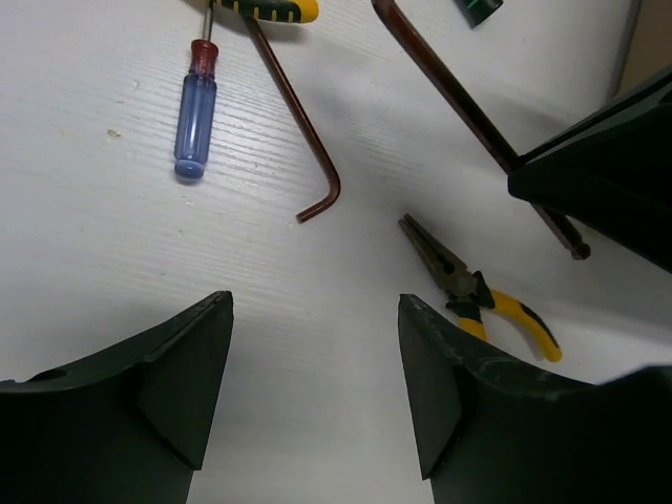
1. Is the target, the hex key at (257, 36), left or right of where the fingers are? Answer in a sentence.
It's left for the hex key at (257, 36).
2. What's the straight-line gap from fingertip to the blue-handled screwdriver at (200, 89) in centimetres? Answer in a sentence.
The blue-handled screwdriver at (200, 89) is 14.0 centimetres away.
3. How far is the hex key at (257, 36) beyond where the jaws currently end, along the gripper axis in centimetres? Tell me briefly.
Around 16.2 centimetres to go.
